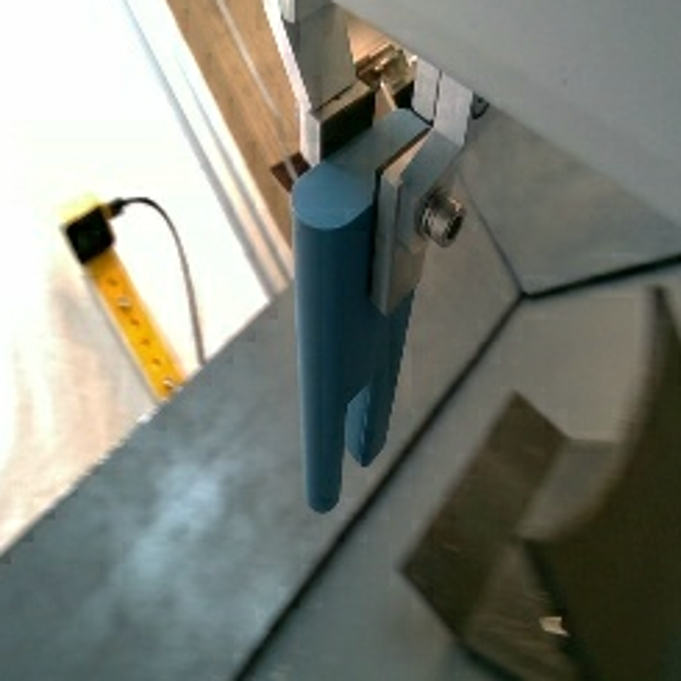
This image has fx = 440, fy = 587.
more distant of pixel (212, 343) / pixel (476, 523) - pixel (212, 343)
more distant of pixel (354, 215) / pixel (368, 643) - pixel (368, 643)
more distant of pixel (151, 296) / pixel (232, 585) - pixel (151, 296)
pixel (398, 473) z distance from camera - 380 mm
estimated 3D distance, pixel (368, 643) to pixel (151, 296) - 396 mm
